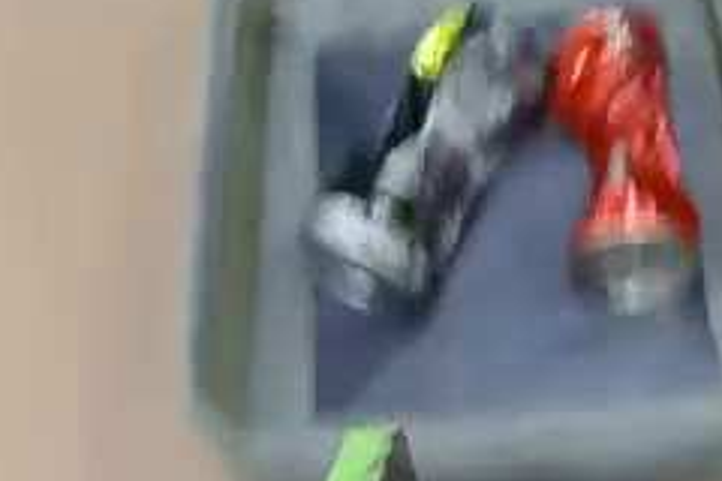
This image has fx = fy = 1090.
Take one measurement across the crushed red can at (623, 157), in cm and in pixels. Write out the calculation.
Real span ≈ 12.8 cm
Edges: (603, 10), (645, 308)
Span in pixels = sqrt((645 - 603)^2 + (308 - 10)^2) = 301 px
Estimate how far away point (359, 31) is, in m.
0.526
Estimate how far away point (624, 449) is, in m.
0.330
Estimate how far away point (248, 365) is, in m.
0.421
